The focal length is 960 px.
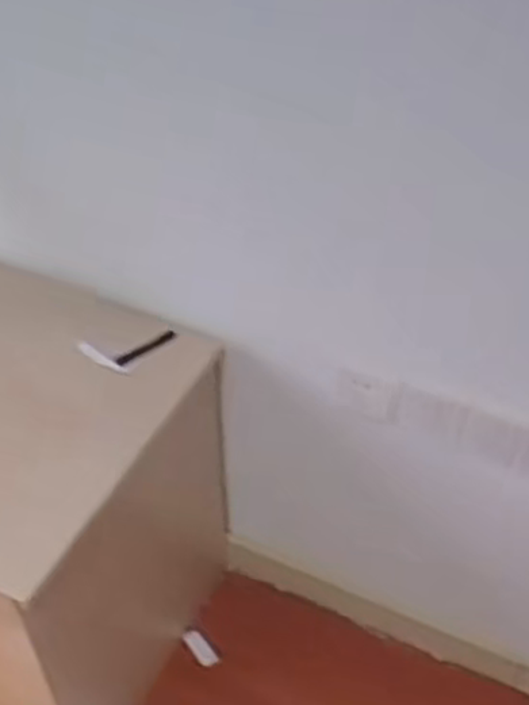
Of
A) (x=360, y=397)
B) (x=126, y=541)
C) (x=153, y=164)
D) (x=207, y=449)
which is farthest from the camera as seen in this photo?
(x=126, y=541)

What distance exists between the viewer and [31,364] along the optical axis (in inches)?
49.31

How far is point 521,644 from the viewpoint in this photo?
143.7cm

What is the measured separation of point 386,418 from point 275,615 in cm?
52.0

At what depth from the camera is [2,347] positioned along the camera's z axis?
127.2cm

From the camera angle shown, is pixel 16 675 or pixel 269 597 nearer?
pixel 16 675

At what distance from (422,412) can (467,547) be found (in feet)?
0.857

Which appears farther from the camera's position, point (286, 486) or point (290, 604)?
point (290, 604)

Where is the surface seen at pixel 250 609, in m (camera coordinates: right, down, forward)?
(-0.023, 0.441, 1.614)

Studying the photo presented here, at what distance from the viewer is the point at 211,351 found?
130.7 cm

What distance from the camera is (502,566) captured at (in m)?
1.355

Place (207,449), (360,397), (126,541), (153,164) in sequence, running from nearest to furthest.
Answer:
(153,164)
(360,397)
(207,449)
(126,541)

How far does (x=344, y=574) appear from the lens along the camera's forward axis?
5.026 feet

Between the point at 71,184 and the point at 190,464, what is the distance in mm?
438

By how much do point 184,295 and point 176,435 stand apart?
0.697 ft

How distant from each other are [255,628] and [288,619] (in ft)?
0.204

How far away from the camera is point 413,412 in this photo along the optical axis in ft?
4.051

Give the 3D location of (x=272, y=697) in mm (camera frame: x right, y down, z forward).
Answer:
(13, 556, 1509)

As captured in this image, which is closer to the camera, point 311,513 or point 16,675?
point 16,675

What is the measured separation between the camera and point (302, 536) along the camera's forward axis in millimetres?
1514

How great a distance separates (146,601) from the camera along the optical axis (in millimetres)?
1599

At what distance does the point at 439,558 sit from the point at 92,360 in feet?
1.933

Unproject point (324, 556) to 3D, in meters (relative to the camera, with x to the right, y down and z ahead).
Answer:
(0.095, 0.328, 1.522)
